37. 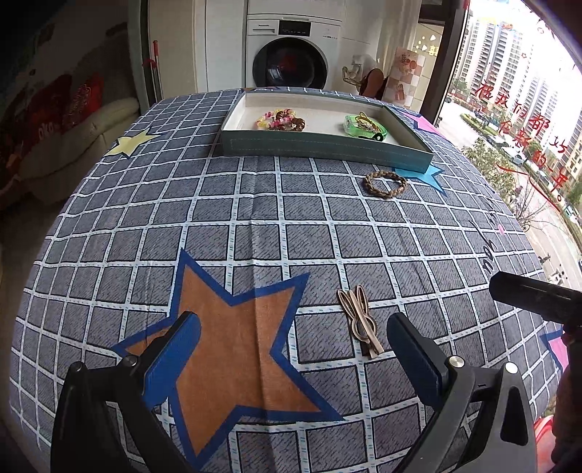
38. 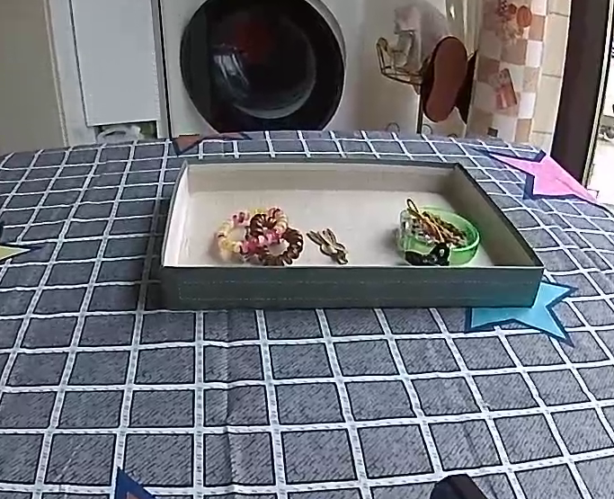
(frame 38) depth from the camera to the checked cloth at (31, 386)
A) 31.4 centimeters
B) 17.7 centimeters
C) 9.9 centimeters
A)
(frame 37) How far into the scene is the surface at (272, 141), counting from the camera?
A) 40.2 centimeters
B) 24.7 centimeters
B)
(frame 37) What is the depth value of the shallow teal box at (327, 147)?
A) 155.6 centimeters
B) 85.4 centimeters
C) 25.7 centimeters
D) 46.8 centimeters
C)
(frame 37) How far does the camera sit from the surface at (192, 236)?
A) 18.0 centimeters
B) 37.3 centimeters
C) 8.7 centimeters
A)
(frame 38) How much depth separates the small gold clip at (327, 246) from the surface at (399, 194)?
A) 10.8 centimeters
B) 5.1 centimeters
A)
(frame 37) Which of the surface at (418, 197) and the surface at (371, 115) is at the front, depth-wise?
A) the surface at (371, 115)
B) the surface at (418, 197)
B)
